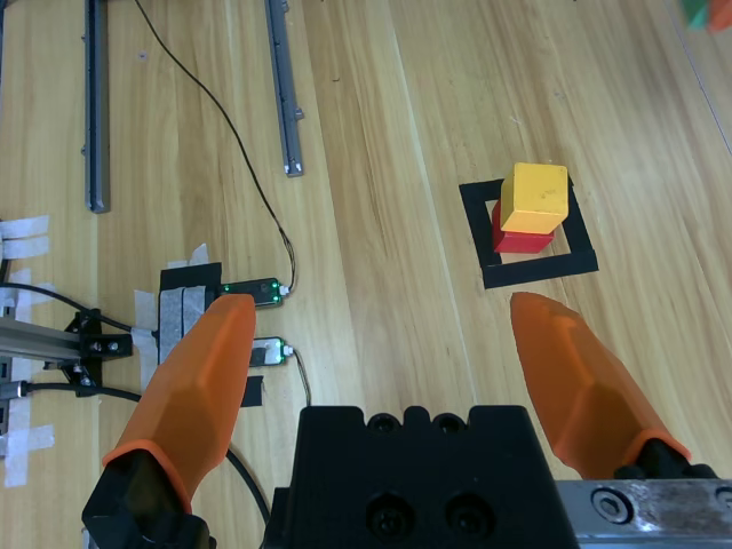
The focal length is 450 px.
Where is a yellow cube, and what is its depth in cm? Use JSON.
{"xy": [534, 193], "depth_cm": 32.8}
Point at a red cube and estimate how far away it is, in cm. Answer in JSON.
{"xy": [507, 243], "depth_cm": 37.8}
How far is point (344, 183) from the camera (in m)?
0.423
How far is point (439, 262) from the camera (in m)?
0.399
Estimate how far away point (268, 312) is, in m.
0.394
